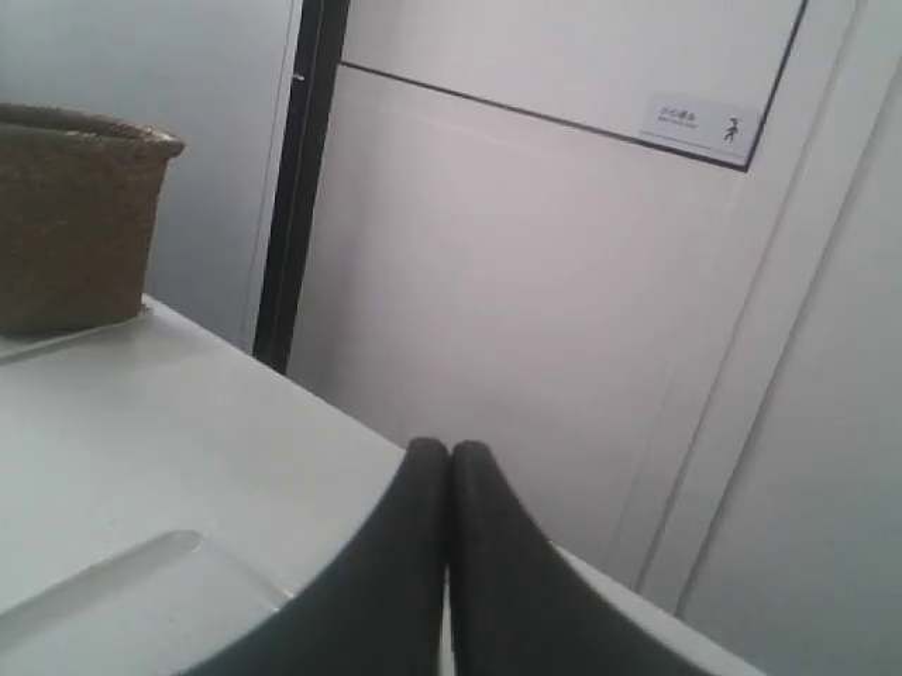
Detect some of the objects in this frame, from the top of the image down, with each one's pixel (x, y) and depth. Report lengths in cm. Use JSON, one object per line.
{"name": "brown woven basket", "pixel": [79, 192], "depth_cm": 76.9}
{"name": "clear plastic tray", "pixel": [164, 606], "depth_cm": 49.9}

